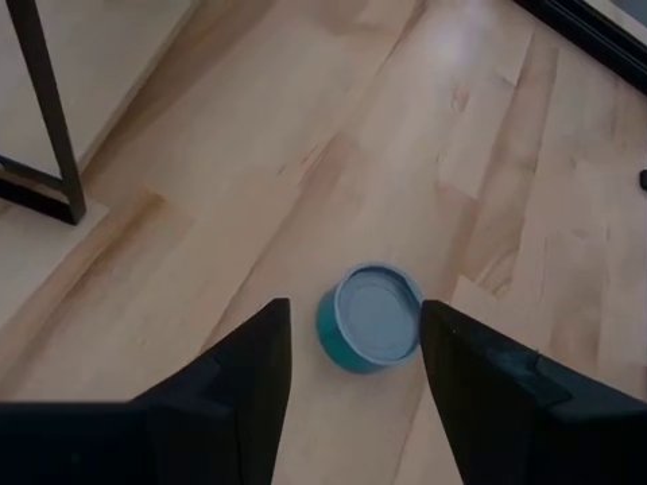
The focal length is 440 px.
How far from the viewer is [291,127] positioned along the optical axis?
350mm

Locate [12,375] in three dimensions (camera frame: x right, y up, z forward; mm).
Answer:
(-156, -67, 216)

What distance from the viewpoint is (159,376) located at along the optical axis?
0.788 ft

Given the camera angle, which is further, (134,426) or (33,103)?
(33,103)

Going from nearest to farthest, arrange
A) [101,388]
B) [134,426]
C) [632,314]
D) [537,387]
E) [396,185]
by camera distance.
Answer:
[134,426]
[537,387]
[101,388]
[396,185]
[632,314]

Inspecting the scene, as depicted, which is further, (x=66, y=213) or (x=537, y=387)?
(x=66, y=213)

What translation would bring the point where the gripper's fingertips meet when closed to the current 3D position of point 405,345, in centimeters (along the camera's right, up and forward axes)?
(4.1, -4.5, 16.5)

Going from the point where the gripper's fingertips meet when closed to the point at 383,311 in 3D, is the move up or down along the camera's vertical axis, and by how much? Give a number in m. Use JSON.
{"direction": "down", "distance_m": 0.024}

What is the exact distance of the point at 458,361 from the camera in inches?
3.29

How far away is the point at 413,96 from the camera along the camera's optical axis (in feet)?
1.380

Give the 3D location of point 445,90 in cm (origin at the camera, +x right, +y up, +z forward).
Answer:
(12.3, 15.3, 44.1)

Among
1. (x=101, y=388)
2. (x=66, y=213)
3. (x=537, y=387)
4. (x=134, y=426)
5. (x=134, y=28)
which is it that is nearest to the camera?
(x=134, y=426)

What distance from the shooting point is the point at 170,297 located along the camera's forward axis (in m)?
0.260

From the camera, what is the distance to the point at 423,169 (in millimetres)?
383

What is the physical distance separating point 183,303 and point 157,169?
9.5cm

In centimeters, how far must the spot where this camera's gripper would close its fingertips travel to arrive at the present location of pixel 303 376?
17.3

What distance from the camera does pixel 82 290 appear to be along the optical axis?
0.803ft

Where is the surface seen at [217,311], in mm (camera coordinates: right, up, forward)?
(-65, -43, 267)

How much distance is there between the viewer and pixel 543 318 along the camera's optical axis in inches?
14.13

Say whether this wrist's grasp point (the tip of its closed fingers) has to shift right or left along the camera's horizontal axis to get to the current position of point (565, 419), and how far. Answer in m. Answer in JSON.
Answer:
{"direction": "right", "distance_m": 0.021}

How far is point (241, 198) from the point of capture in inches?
12.04

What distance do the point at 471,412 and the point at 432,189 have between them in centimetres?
31.3

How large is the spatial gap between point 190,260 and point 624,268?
15.95 inches

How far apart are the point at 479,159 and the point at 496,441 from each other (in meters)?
0.381

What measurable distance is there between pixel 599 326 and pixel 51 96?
42.5 centimetres

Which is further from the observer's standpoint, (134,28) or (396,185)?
(396,185)

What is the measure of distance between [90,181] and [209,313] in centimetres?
11.2
